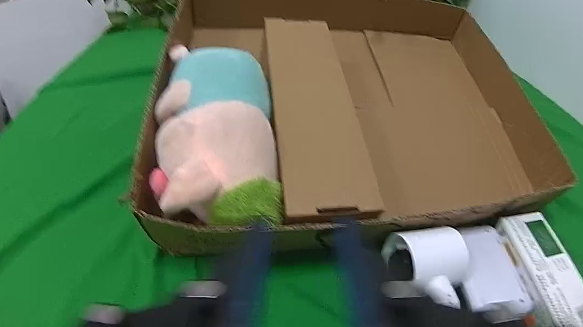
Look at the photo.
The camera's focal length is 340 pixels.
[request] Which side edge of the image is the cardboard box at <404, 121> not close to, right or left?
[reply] left
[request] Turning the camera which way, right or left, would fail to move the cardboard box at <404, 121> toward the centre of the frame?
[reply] left
